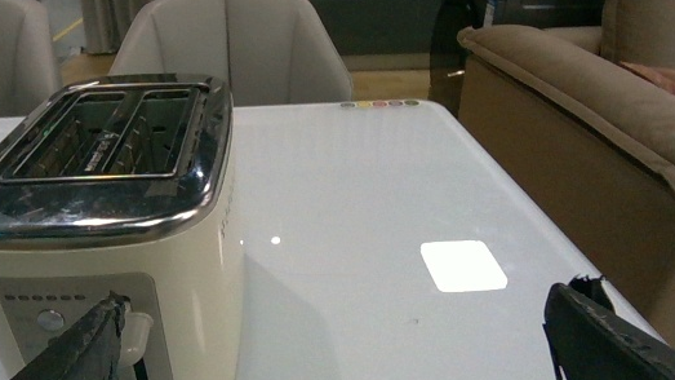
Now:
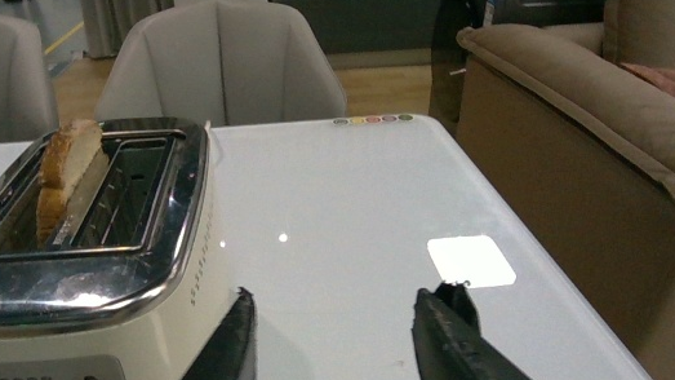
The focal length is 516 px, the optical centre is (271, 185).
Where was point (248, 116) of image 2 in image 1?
[253, 102]
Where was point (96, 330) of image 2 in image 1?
[130, 245]
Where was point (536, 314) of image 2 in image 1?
[547, 280]
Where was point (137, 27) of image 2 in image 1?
[145, 9]
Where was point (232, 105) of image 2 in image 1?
[239, 90]
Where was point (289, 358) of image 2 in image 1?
[304, 316]
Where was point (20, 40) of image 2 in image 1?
[27, 18]
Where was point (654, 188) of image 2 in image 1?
[654, 180]
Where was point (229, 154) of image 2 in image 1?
[239, 132]
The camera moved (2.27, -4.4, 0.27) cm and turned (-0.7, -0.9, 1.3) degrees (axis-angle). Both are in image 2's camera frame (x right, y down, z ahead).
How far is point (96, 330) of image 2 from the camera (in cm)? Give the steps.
In image 1: (130, 245)
Lens distortion: small
Corrected for the turn = (130, 245) rotated by (0.7, 0.9, -1.3) degrees = (140, 241)
Parallax in y = 241 - 330 = -89 px
Pixels from centre = 241 - 185 = 56 px
Depth = (focal length * move down - pixels from centre * move ahead) / parallax = (516 * (-4.4) - 56 * 0.27) / (-89) = (-2270.4 - 15.12) / (-89) = -2285.52 / (-89) = 25.7 cm
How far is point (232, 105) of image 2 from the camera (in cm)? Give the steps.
In image 1: (239, 90)
Lens distortion: small
Corrected for the turn = (239, 90) rotated by (0.7, 0.9, -1.3) degrees = (245, 84)
Parallax in y = 84 - 105 = -21 px
Pixels from centre = 84 - 185 = -101 px
Depth = (focal length * move down - pixels from centre * move ahead) / parallax = (516 * (-4.4) - (-101) * 0.27) / (-21) = (-2270.4 - (-27.27)) / (-21) = -2243.13 / (-21) = 106.8 cm
